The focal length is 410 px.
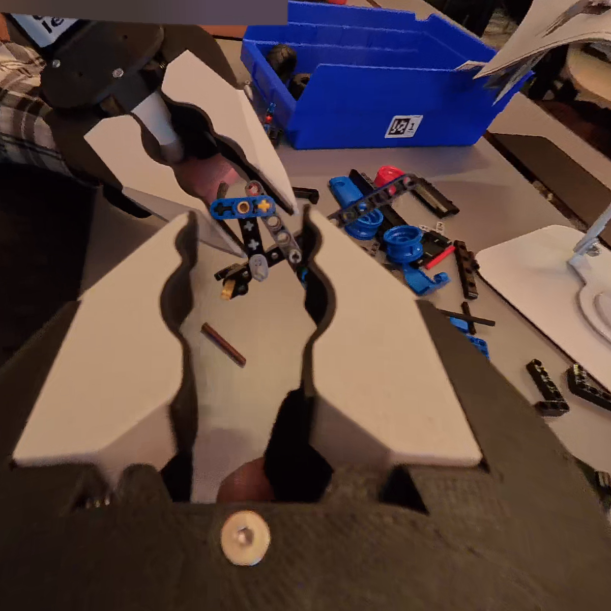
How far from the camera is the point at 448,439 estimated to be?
0.236 ft

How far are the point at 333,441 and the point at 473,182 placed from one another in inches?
19.61

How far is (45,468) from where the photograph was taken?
0.194 ft

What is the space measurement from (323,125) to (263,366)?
296 mm

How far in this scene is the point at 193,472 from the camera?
231mm

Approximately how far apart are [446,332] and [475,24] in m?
1.18

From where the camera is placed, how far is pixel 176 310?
0.324 ft

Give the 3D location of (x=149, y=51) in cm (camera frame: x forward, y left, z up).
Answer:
(18.1, 7.8, 12.7)

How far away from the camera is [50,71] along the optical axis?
186mm

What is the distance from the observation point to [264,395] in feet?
0.88

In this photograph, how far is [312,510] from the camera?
0.186 feet

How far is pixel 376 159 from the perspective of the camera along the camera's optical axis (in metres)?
0.49

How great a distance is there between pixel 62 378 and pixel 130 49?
0.611ft

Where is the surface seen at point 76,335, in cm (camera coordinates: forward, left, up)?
(7.9, 4.7, -0.6)

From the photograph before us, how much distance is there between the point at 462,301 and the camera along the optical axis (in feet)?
1.21

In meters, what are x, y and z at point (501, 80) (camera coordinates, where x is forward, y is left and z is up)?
(0.402, -0.187, 0.221)
